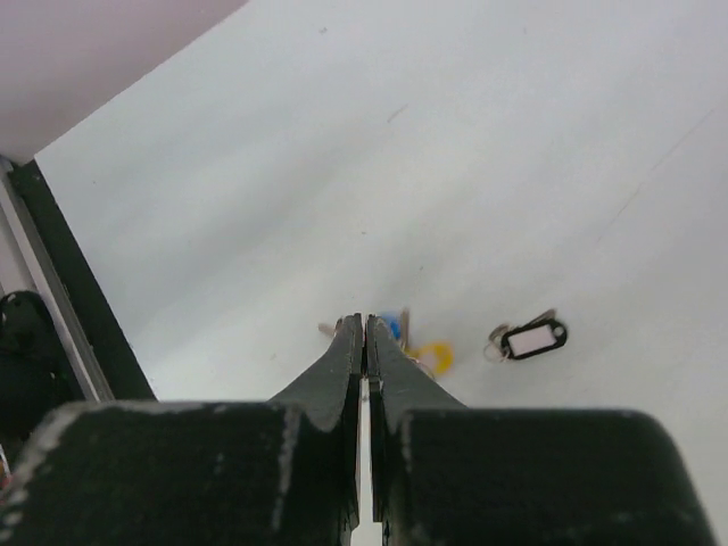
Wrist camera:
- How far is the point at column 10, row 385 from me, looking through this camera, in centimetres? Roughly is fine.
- Maybe 33 cm.
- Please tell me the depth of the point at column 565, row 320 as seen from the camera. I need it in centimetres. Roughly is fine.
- Roughly 33 cm.
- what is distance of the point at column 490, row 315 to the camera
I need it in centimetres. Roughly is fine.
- Approximately 34 cm.
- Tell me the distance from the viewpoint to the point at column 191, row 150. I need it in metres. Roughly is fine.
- The camera is 0.44 m from the point at column 191, row 150.
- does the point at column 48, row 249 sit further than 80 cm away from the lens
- No
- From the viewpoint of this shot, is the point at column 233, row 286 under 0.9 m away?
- Yes
